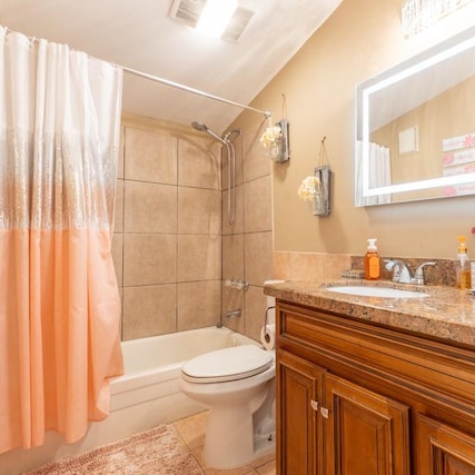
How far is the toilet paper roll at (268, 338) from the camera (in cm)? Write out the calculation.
Edge pixels: (268, 323), (268, 350)
Actual span: about 15.2 cm
Span in pixels = 350 - 323 = 27 px
Focal length: about 310 px
Distance from the camera = focal length * actual span / span in pixels = 310 * 15.2 / 27 = 174.5 cm
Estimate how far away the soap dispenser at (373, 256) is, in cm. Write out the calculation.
Edge pixels: (372, 238), (372, 279)
Actual span: about 18.0 cm
Span in pixels = 279 - 238 = 41 px
Distance from the camera = focal length * actual span / span in pixels = 310 * 18.0 / 41 = 136.1 cm
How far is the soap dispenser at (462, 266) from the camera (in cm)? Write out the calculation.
Edge pixels: (462, 236), (464, 290)
Actual span: about 18.5 cm
Span in pixels = sqrt((464 - 462)^2 + (290 - 236)^2) = 54 px
Distance from the camera = focal length * actual span / span in pixels = 310 * 18.5 / 54 = 106.2 cm
